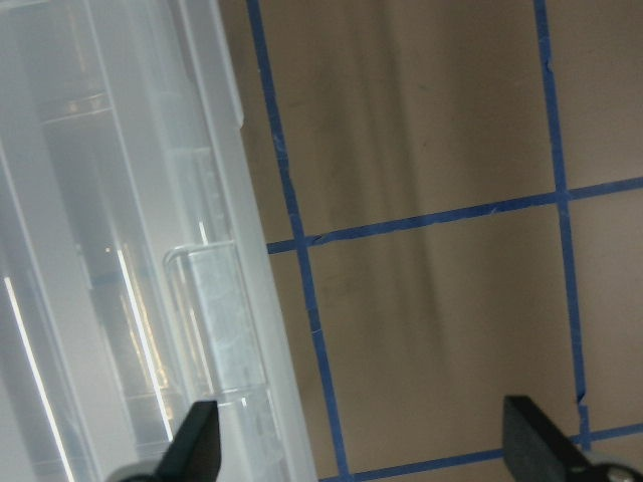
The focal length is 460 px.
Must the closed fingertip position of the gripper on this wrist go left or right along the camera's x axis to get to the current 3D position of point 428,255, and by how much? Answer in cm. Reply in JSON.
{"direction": "right", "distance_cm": 8.0}

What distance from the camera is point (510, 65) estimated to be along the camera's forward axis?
1.297ft

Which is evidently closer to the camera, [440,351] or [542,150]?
[542,150]

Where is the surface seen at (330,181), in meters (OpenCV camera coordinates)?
(0.002, -0.050, 0.408)

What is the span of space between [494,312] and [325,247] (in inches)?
6.61

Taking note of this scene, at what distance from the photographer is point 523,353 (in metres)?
0.434

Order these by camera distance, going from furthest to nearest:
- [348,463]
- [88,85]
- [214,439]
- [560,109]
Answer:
1. [348,463]
2. [560,109]
3. [88,85]
4. [214,439]

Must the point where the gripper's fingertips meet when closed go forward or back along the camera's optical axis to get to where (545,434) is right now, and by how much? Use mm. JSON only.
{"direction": "back", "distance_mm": 40}

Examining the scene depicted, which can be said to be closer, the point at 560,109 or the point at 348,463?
the point at 560,109

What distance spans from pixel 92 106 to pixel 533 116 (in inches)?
14.63

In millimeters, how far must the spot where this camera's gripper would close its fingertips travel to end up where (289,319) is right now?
270

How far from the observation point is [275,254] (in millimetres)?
417

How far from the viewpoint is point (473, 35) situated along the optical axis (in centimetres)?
39.1

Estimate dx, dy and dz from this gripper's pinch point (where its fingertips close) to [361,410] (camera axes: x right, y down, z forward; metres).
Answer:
(0.021, 0.103, 0.280)

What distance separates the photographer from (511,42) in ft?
1.288

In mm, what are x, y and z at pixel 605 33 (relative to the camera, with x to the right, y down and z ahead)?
(236, -174, 392)

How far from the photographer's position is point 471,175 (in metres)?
0.409

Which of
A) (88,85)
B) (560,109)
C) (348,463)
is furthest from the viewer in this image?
(348,463)

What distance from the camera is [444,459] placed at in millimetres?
449

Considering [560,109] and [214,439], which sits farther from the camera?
[560,109]

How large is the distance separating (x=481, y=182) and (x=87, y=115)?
33.8 cm

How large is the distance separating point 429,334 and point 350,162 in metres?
0.175

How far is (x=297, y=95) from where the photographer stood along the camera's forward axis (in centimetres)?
39.7

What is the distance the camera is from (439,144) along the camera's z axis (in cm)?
40.5

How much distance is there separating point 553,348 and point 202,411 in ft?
1.281

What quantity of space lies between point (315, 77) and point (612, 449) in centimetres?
45.1

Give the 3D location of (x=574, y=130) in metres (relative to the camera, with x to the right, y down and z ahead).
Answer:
(0.215, -0.094, 0.404)
